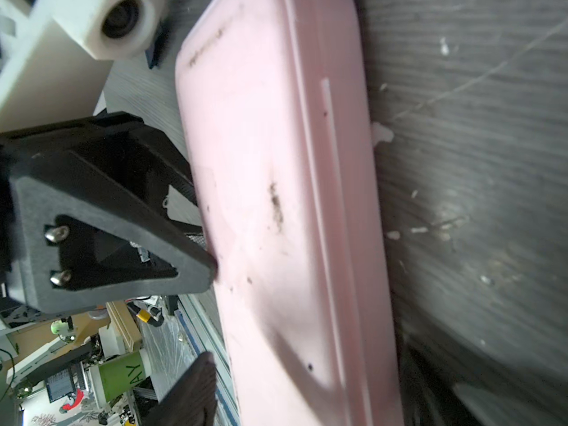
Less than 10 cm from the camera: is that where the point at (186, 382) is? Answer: Yes.
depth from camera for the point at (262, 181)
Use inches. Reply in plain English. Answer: The camera is separated from the point at (262, 181) by 3.5 in.
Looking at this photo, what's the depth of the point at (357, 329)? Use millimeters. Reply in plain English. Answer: The camera sees the point at (357, 329) at a depth of 81 mm.
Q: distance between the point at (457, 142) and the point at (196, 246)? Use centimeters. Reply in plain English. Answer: The direct distance between the point at (457, 142) and the point at (196, 246) works out to 10.8 cm.
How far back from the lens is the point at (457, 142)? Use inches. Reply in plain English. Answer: The point at (457, 142) appears at a camera distance of 2.5 in.
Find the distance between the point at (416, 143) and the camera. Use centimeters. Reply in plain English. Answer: From where the picture was taken, the point at (416, 143) is about 7.3 cm away.
